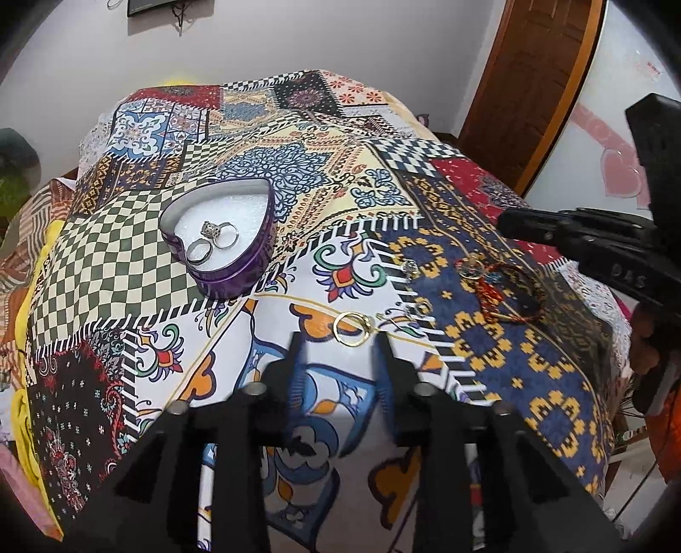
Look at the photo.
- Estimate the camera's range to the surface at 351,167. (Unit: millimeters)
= 236
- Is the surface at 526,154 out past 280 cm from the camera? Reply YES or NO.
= NO
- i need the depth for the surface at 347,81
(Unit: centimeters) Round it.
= 58
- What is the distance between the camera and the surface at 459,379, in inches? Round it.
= 5
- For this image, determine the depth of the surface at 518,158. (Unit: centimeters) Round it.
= 134
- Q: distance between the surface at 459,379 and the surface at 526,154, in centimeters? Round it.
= 184
